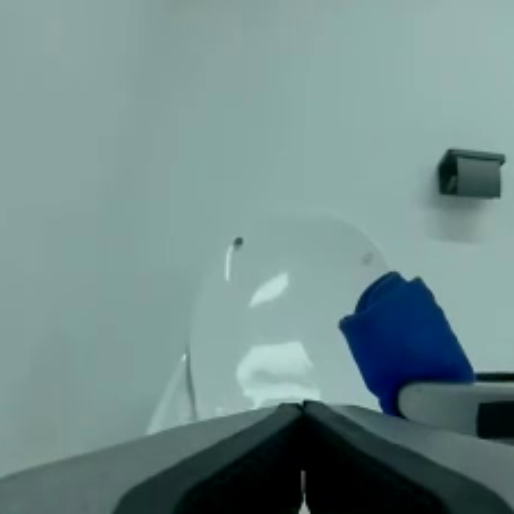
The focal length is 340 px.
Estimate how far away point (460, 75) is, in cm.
106.0
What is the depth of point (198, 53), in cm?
117.4
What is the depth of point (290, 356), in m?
0.555
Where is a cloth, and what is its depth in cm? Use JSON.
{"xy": [406, 333], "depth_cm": 19.4}
